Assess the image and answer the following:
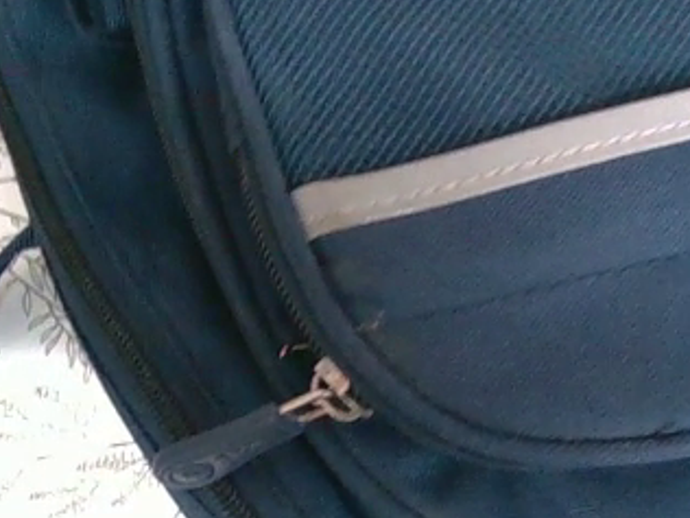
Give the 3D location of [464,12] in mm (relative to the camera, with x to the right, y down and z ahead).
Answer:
(23, -46, 161)

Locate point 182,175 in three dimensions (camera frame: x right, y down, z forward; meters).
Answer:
(-0.033, -0.017, 0.180)

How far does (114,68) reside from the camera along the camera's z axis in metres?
0.198

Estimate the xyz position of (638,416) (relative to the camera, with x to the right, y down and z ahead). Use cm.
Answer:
(5.1, 2.8, 14.4)

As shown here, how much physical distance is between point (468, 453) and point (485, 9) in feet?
0.270

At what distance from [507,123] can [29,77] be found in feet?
0.359

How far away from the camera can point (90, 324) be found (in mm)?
188

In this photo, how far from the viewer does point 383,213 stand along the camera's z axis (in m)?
0.153

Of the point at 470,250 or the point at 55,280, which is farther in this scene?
the point at 55,280

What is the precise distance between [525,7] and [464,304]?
0.058 meters

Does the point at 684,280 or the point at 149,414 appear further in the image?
the point at 149,414

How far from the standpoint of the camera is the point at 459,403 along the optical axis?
5.80 inches

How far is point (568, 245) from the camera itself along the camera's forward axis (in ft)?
0.490

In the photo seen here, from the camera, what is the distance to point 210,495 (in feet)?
0.571

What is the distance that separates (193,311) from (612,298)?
8.9 centimetres

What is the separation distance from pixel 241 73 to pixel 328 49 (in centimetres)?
1.7

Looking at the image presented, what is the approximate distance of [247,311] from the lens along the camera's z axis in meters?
0.172

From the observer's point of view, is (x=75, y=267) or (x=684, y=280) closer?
(x=684, y=280)

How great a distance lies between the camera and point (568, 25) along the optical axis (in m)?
0.160

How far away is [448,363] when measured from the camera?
0.149 meters

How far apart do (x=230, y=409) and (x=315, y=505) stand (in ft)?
0.088
